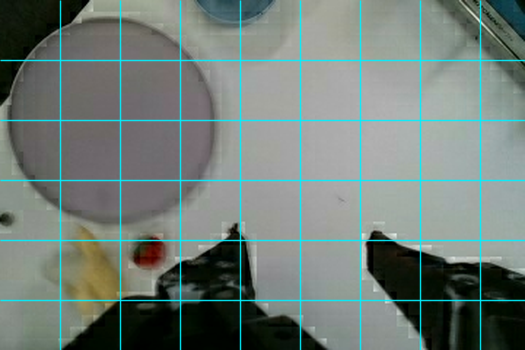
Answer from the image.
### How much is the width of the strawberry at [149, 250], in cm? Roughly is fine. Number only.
4

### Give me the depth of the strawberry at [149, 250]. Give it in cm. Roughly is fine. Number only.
52

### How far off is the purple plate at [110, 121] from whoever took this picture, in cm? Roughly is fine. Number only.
47

